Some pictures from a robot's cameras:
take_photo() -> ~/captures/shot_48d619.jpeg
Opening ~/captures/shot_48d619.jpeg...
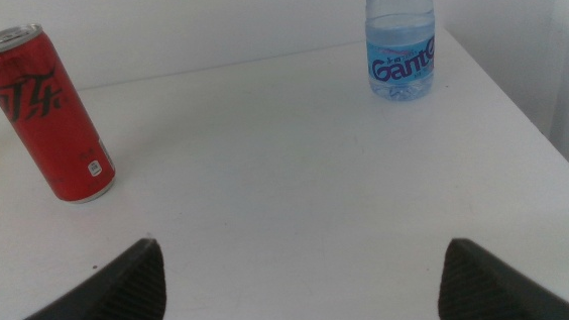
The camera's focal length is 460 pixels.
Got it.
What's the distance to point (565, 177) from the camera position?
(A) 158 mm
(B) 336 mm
B
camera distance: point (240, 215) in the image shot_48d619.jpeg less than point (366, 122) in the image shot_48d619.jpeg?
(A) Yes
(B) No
A
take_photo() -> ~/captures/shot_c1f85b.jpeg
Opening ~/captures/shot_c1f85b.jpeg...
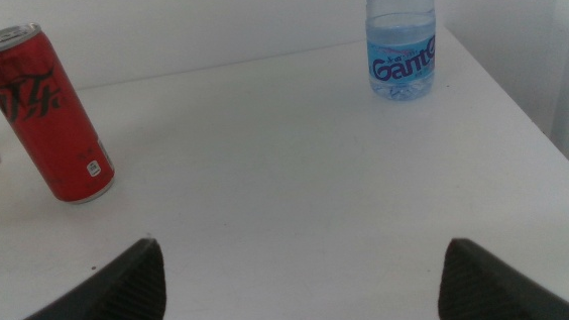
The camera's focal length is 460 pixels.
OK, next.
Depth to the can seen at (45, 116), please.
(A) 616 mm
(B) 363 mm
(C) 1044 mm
B
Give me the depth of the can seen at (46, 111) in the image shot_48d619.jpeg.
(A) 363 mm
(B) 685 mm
A
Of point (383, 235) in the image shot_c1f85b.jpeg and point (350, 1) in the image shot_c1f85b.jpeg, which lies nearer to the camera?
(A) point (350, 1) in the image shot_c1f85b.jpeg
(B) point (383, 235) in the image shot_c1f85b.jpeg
B
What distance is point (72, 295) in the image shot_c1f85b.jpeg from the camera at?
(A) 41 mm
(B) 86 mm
B
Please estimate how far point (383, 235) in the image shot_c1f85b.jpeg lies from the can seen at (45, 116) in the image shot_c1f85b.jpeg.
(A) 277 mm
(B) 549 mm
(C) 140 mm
A
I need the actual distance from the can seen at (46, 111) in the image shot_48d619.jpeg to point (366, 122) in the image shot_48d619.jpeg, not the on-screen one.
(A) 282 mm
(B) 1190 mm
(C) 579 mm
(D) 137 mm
A
